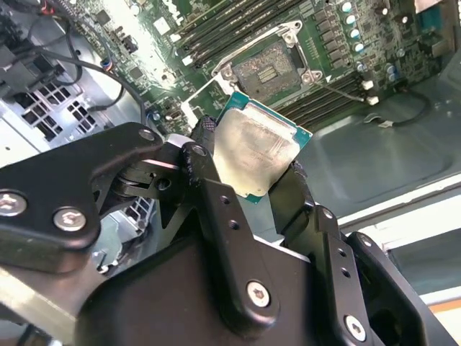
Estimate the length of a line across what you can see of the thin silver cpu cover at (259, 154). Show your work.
Real span ≈ 4.1 cm
Edge pixels: (217, 129), (285, 170)
Span in pixels = sqrt((285 - 217)^2 + (170 - 129)^2) = 79 px
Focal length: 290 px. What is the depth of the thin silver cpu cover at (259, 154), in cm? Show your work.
Distance from the camera = focal length * real span / span in pixels = 290 * 4.1 / 79 = 15.1 cm
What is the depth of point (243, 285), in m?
0.062
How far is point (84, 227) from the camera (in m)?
0.061
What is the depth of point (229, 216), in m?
0.080
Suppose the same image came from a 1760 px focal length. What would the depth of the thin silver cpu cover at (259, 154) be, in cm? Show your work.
Distance from the camera = focal length * real span / span in pixels = 1760 * 4.1 / 79 = 91.3 cm
